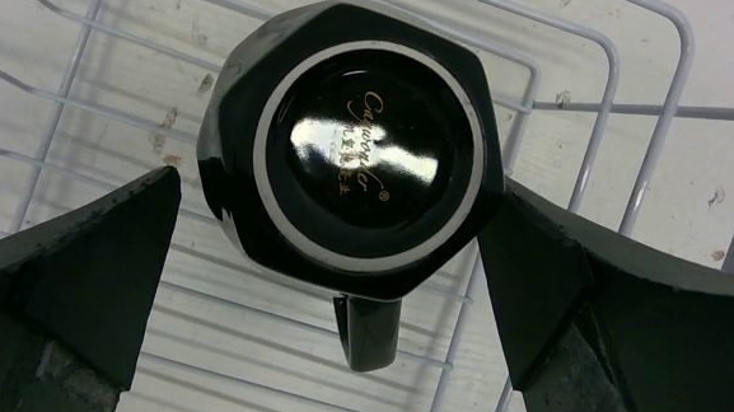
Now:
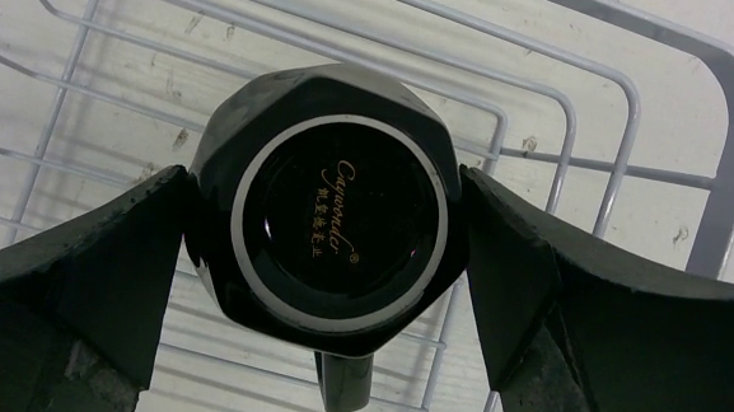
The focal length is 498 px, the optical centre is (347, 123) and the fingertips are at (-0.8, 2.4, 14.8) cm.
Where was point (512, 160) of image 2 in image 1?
[544, 115]
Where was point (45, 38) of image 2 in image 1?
out of view
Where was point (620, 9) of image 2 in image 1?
out of view
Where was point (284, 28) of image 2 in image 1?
out of view
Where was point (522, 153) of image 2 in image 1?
[557, 105]
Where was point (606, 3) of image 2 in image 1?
out of view
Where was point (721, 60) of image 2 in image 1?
out of view
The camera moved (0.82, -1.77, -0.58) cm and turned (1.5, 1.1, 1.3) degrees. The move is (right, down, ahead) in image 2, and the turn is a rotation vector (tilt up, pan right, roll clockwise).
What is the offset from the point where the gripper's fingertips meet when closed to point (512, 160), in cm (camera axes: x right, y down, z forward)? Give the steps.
In image 1: (544, 115)
Lens distortion: small
With the camera's turn undone = (544, 115) rotated by (-1.5, -1.1, -1.3) degrees = (533, 124)
Disparity in y = 124 - 160 = -36 px
Pixels from centre = 124 - 123 = 1 px
Depth = (focal length * move down - pixels from centre * move ahead) / disparity = (498 * (-1.77) - 1 * (-0.58)) / (-36) = (-881.46 - (-0.58)) / (-36) = -880.88 / (-36) = 24.5 cm
Right of the camera = (x - centre x) * depth / focal length = (512 - 347) * 24.5 / 498 = 8.1 cm
Down from the camera = (y - centre y) * depth / focal length = (160 - 123) * 24.5 / 498 = 1.8 cm
From the fingertips = (right, down, depth) - fingertips = (8.1, 1.8, 24.5) - (-0.8, 2.4, 14.8) = (8.9, -0.6, 9.7) cm
Would the fingertips close on that exact spot? no
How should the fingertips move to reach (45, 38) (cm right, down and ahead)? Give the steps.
In image 1: out of view, so can't triangulate
Depth by eye ~ 22.3 cm
Right of the camera ~ -13.7 cm
Down from the camera ~ -3.9 cm
From the fingertips = (right, down, depth) - fingertips = (-13.7, -3.9, 22.3) - (-0.8, 2.4, 14.8) = (-12.9, -6.3, 7.5) cm
Would the fingertips close on that exact spot? no
